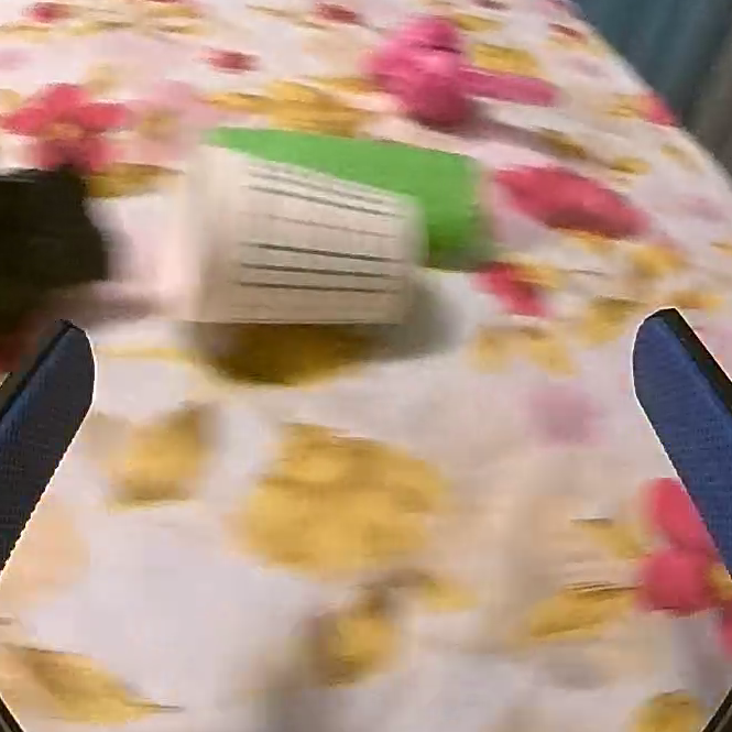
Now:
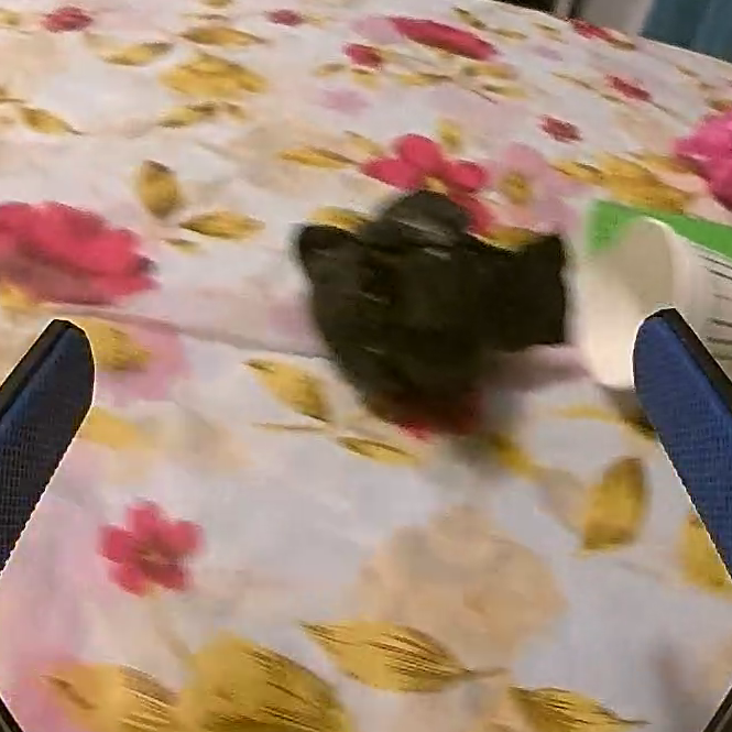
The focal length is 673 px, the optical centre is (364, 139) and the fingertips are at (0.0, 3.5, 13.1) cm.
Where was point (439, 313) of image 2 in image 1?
out of view
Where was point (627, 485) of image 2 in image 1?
[185, 435]
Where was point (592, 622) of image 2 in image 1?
[119, 582]
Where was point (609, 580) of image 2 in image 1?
[145, 538]
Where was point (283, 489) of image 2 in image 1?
out of view
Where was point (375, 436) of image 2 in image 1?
out of view
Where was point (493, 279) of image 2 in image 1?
out of view
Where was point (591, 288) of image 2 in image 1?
[176, 219]
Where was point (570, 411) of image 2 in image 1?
[127, 351]
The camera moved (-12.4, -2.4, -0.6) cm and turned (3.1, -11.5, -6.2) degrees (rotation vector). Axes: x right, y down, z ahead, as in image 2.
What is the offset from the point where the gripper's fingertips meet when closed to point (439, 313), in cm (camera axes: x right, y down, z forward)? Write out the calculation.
In image 1: out of view, so can't triangulate
Estimated depth: about 20.3 cm
Right of the camera: about 2.3 cm
Down from the camera: about 5.4 cm
Offset = (right, down, depth) - fingertips = (2.3, 5.4, 20.3) - (0.0, 3.5, 13.1) = (2.3, 1.9, 7.2) cm
Between the fingers? no
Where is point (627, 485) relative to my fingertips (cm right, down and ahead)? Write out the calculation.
In image 1: (185, 435)
Lens distortion: too large to triangulate
Estimated depth: about 20.7 cm
Right of the camera: about 9.6 cm
Down from the camera: about 12.6 cm
Offset = (right, down, depth) - fingertips = (9.6, 12.6, 20.7) - (0.0, 3.5, 13.1) = (9.6, 9.1, 7.6) cm
Between the fingers? no
